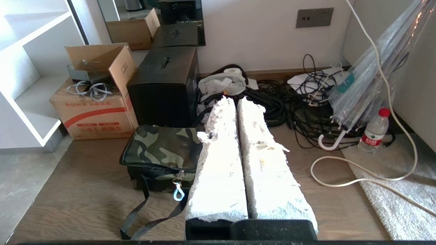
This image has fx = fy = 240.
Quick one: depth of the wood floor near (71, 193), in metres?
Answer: About 0.882 metres.
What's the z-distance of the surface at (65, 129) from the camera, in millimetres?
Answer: About 1129 millimetres.
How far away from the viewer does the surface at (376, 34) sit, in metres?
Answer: About 1.019 metres.
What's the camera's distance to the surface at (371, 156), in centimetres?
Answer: About 93.4 centimetres.
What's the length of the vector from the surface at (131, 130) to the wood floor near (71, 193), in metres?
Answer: About 0.340 metres.
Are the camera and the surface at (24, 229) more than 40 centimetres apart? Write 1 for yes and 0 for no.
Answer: 1
